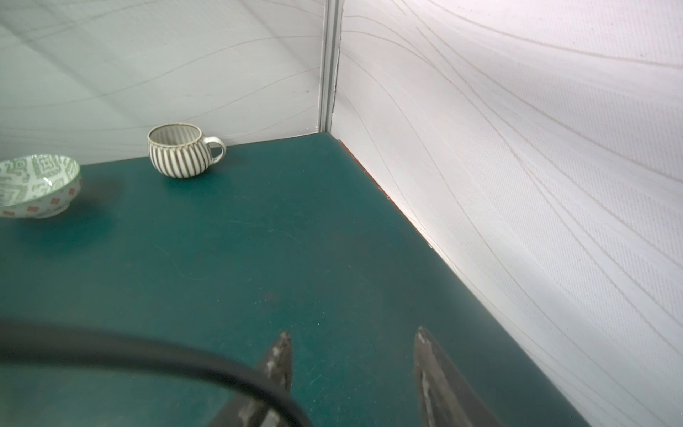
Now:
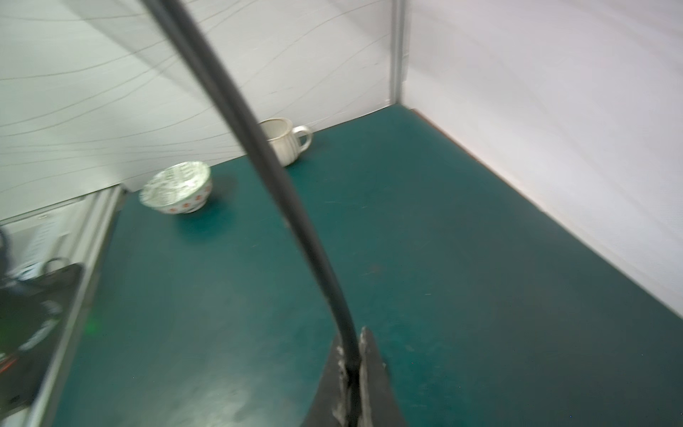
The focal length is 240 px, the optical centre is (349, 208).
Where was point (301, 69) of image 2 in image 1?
[224, 79]
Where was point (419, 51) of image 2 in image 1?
[345, 89]
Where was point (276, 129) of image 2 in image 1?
[184, 135]
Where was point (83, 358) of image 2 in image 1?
out of view
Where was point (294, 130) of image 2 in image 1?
[205, 140]
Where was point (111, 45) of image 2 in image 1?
out of view
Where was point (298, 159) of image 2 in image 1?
[208, 171]
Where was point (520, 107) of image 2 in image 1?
[417, 157]
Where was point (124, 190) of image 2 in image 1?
out of view
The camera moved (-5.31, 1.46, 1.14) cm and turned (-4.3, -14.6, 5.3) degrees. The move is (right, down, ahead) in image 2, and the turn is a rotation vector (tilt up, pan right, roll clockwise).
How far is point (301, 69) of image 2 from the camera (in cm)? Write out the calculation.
Same point in image 1: (224, 79)
Lens distortion: small, but non-square pixels can throw off triangulation
Depth ≈ 58.4 cm
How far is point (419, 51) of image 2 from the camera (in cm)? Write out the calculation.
Same point in image 1: (345, 89)
Lens distortion: small, but non-square pixels can throw off triangulation
Depth ≈ 59.5 cm
